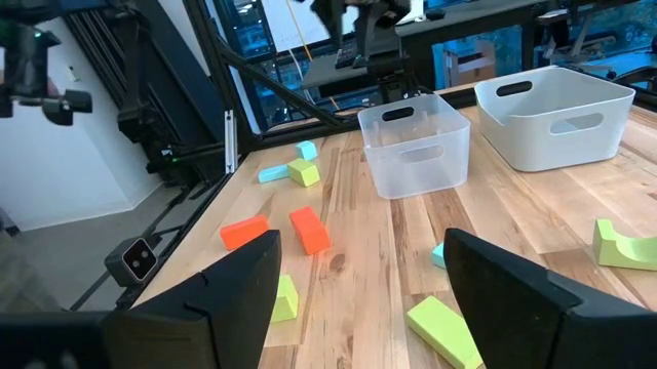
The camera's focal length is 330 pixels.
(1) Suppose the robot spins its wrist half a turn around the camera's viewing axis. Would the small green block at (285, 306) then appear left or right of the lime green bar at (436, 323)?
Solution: right
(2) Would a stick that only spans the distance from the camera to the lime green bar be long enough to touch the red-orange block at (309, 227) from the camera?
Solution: no
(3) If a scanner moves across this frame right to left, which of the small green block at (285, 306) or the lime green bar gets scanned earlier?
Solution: the lime green bar
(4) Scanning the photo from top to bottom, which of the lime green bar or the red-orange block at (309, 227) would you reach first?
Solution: the red-orange block
